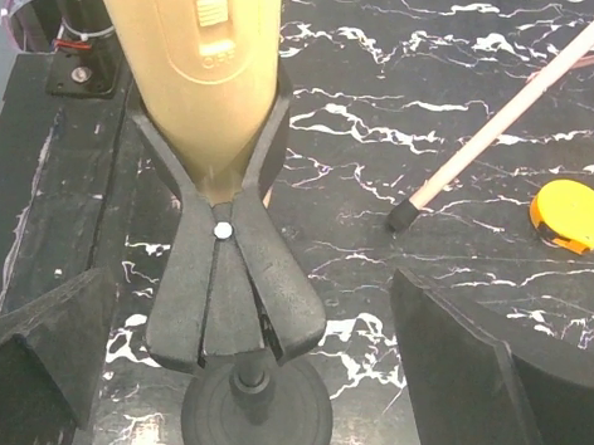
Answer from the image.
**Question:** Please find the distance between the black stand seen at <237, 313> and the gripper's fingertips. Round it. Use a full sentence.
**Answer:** The Euclidean distance from the gripper fingertips to the black stand seen at <237, 313> is 3cm.

